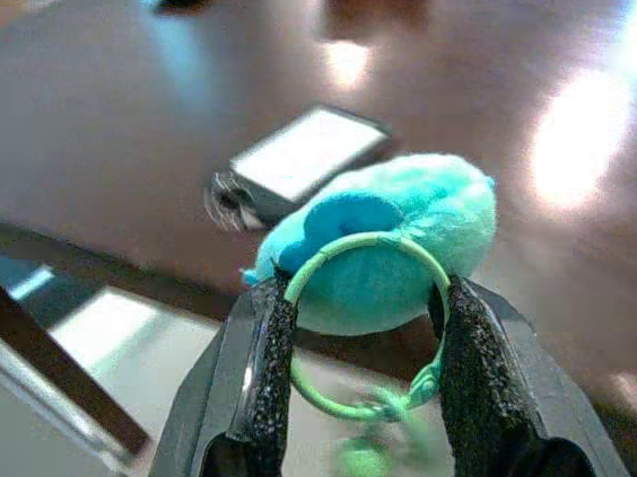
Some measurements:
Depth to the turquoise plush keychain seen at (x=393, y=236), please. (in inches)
4.0 inches
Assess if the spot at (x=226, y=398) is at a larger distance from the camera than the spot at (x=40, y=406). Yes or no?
no
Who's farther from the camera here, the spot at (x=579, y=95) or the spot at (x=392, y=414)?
the spot at (x=579, y=95)
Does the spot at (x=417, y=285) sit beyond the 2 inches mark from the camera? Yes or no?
yes
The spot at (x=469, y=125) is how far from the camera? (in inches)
11.0 inches
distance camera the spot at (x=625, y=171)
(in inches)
9.0 inches
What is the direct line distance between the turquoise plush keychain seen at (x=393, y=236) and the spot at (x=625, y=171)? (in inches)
7.5 inches
